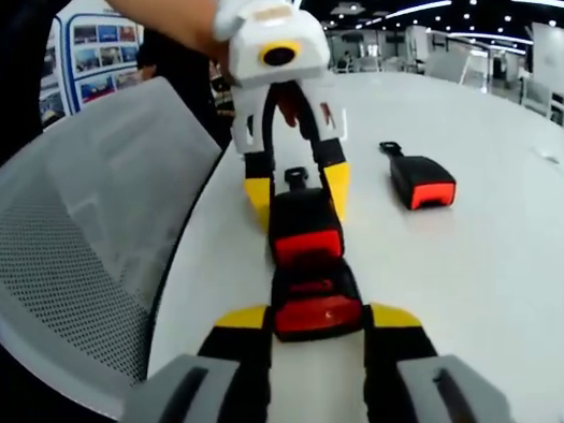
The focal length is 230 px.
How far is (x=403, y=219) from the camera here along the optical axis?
17.4cm

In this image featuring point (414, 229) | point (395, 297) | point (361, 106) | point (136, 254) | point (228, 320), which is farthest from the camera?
point (361, 106)

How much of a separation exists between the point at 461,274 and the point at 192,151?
1.220ft

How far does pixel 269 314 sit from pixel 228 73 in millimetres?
196

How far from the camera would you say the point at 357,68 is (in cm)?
487.2

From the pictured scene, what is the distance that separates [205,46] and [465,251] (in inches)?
11.66

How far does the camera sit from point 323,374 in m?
0.097

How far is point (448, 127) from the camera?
0.325 meters

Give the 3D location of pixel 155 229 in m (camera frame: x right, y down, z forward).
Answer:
(-0.138, 0.019, 0.219)

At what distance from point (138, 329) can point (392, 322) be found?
18.5cm

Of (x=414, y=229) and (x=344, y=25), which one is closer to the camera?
(x=414, y=229)

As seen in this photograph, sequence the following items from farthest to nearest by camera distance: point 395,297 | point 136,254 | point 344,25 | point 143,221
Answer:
point 344,25 → point 143,221 → point 136,254 → point 395,297

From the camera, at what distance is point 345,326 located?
102 millimetres

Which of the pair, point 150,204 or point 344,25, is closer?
point 150,204

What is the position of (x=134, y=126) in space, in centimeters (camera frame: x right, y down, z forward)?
(-19.6, -10.8, 23.6)

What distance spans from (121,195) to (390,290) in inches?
9.94

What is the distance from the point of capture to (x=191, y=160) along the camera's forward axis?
32.5cm

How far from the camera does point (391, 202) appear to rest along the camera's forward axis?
19.5 centimetres

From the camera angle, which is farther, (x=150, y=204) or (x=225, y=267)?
(x=150, y=204)

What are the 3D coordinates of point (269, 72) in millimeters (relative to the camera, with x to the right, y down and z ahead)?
(-13, -104, 148)

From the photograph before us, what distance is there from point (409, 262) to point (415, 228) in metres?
0.038

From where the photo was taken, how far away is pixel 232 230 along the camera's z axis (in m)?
0.210

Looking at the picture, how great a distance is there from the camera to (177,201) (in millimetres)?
268
